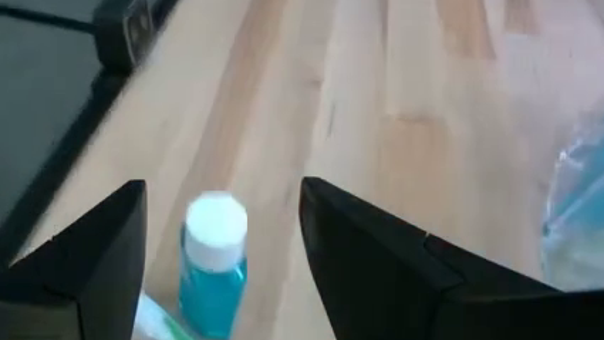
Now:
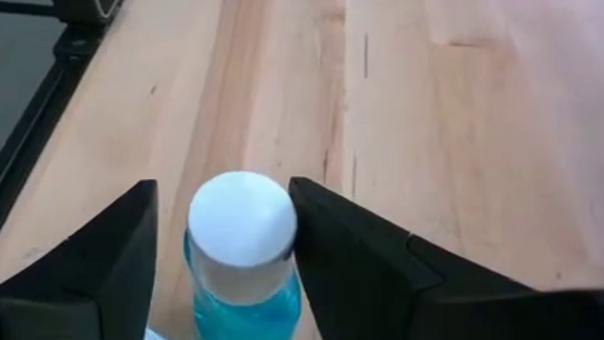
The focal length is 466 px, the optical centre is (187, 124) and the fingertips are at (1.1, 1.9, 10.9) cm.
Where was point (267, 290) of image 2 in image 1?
[228, 261]
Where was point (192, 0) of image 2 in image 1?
[203, 56]
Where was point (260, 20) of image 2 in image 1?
[255, 80]
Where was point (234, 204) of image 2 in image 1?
[215, 216]
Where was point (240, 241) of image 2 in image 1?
[215, 233]
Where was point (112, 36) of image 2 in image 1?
[137, 76]
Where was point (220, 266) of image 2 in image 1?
[203, 245]
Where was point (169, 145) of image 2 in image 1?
[173, 171]
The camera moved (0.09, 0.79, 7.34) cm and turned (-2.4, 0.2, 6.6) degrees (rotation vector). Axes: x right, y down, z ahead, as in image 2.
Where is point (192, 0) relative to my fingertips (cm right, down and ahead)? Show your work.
Same point in image 1: (203, 56)
Lens distortion: small
Corrected for the turn = (203, 56) rotated by (2.4, -0.2, -6.6) degrees = (192, 35)
Parallax in y = 35 - 0 = 35 px
Pixels from centre = 35 - 124 = -89 px
Depth = (focal length * move down - pixels from centre * move ahead) / parallax = (466 * 0.79 - (-89) * 7.34) / 35 = (368.14 - (-653.26)) / 35 = 1021.4 / 35 = 29.2 cm
Right of the camera = (x - centre x) * depth / focal length = (192 - 187) * 29.2 / 466 = 0.3 cm
Down from the camera = (y - centre y) * depth / focal length = (0 - 124) * 29.2 / 466 = -7.8 cm
Offset = (right, down, depth) - fingertips = (0.3, -7.8, 29.2) - (1.1, 1.9, 10.9) = (-0.8, -9.7, 18.3) cm
Between the fingers? no
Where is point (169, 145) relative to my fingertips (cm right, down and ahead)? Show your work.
Same point in image 1: (173, 171)
Lens distortion: small
Corrected for the turn = (173, 171) rotated by (2.4, -0.2, -6.6) degrees = (176, 153)
Parallax in y = 153 - 145 = 8 px, too small to triangulate
Depth ≈ 22.3 cm
Right of the camera = (x - centre x) * depth / focal length = (169 - 187) * 22.3 / 466 = -0.9 cm
Down from the camera = (y - centre y) * depth / focal length = (145 - 124) * 22.3 / 466 = 1.0 cm
Offset = (right, down, depth) - fingertips = (-0.9, 1.0, 22.3) - (1.1, 1.9, 10.9) = (-2.0, -0.9, 11.4) cm
Between the fingers? no
